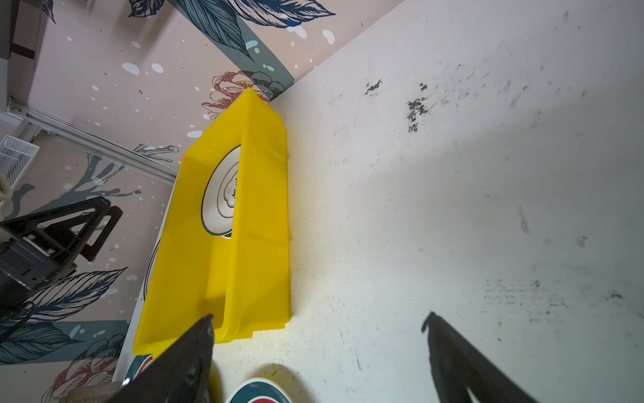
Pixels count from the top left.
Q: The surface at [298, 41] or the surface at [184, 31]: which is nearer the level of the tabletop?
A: The surface at [298, 41] is lower.
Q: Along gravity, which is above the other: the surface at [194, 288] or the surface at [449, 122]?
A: It's the surface at [194, 288].
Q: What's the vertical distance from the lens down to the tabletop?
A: The camera is at 0.236 metres.
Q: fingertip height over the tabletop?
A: I'd estimate 0.152 metres.
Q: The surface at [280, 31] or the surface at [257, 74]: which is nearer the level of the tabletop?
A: The surface at [257, 74] is lower.
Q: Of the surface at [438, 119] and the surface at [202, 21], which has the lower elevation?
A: It's the surface at [438, 119].
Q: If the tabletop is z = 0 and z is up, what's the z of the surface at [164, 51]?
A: It's 0.201 metres up.
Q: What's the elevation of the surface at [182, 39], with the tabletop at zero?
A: It's 0.190 metres up.
